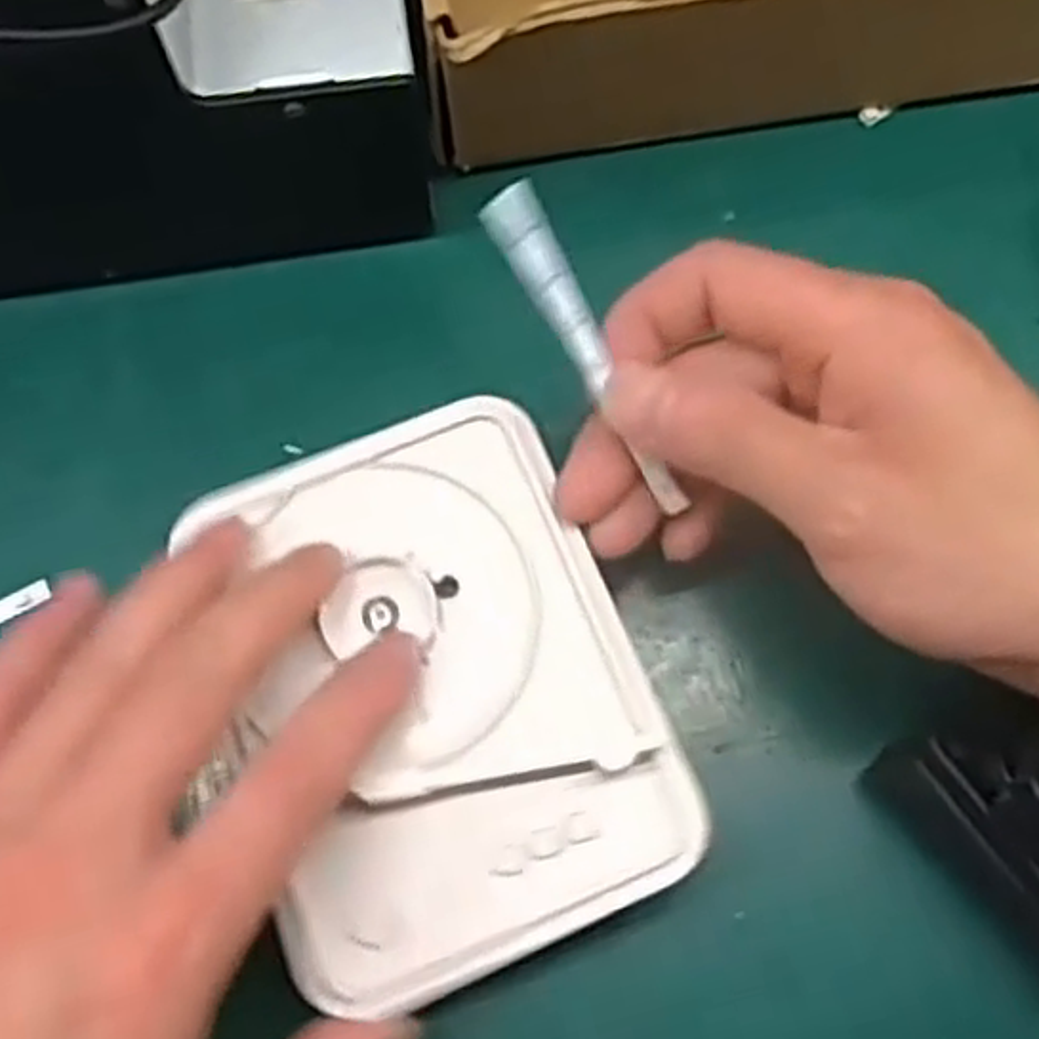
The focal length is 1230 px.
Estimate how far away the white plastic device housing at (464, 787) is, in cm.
28.6
